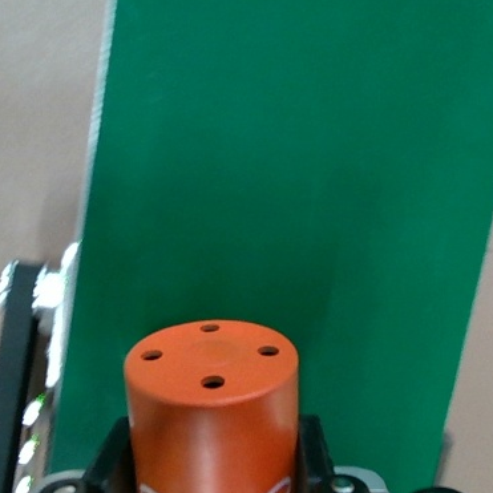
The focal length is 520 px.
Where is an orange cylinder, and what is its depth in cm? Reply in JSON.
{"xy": [210, 383], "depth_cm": 12.9}
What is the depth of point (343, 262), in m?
0.182
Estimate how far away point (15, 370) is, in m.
0.187
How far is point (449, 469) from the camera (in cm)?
29.4
